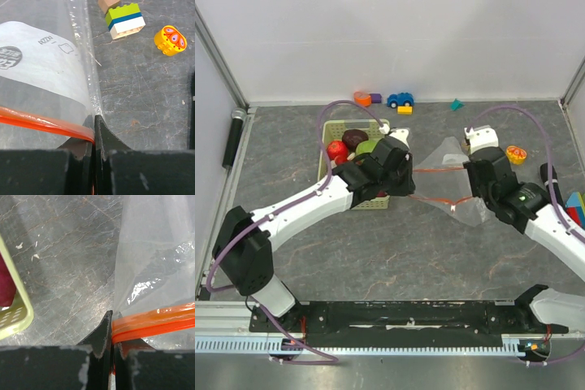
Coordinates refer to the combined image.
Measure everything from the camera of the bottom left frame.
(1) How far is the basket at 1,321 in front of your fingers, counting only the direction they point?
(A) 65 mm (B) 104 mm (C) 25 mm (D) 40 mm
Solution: (C) 25 mm
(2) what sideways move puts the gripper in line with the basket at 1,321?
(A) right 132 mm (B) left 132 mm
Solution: (B) left 132 mm
